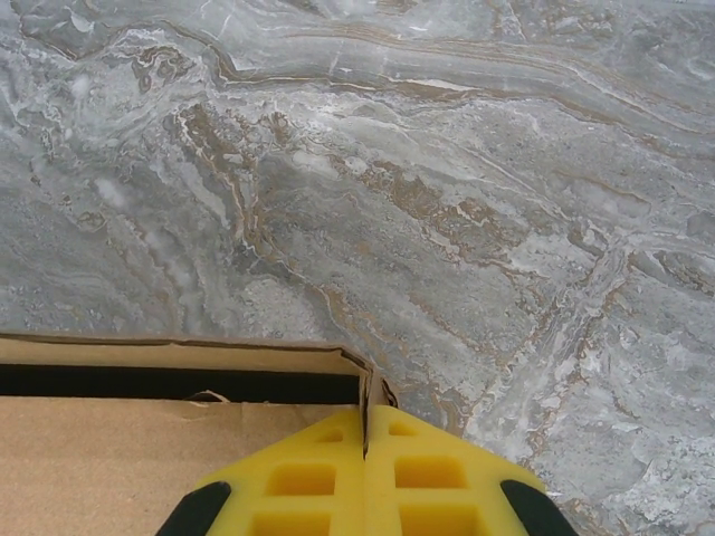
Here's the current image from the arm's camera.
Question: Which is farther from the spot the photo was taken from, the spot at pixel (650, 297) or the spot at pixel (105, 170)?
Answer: spot at pixel (105, 170)

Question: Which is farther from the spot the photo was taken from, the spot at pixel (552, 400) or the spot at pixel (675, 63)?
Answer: spot at pixel (675, 63)

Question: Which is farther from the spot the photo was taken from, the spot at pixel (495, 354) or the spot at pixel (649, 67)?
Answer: spot at pixel (649, 67)

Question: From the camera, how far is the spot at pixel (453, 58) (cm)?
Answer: 34.4

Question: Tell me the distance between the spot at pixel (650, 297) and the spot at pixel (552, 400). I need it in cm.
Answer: 9.3

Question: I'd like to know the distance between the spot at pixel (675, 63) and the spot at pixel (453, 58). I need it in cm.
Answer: 16.7

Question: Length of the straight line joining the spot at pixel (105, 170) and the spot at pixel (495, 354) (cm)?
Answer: 31.6

